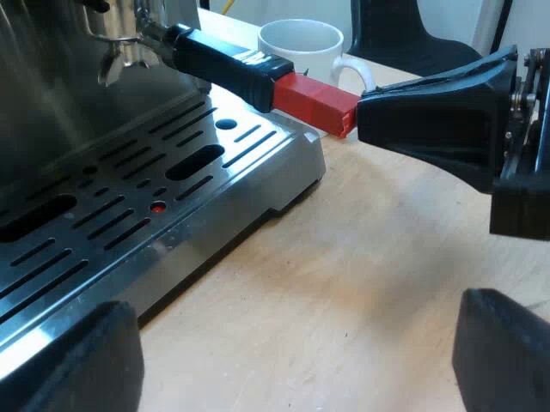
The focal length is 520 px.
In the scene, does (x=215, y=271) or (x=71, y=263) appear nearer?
(x=71, y=263)

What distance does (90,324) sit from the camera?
10.2 centimetres

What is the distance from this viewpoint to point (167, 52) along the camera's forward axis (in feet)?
1.034

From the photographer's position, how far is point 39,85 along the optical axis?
1.148 ft

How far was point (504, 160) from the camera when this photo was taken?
22.6cm

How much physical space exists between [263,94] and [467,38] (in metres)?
1.043

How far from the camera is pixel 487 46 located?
1212mm

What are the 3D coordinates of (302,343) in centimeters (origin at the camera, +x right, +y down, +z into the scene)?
(1.4, 8.2, 34.0)

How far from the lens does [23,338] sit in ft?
0.887

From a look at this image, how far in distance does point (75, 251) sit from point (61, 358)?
24.4 centimetres

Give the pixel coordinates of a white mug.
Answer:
[302,47]

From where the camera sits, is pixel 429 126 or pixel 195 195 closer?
pixel 429 126

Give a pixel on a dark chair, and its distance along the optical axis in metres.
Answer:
(404,34), 1.035 metres

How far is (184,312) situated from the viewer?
1.168ft

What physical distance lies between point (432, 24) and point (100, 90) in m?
1.007

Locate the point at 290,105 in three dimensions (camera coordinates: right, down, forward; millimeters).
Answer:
(4, -60, 275)

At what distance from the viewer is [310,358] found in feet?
1.090

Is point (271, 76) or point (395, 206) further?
point (395, 206)

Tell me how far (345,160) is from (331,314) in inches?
7.55

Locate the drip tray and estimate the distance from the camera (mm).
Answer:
(129, 215), 345 mm
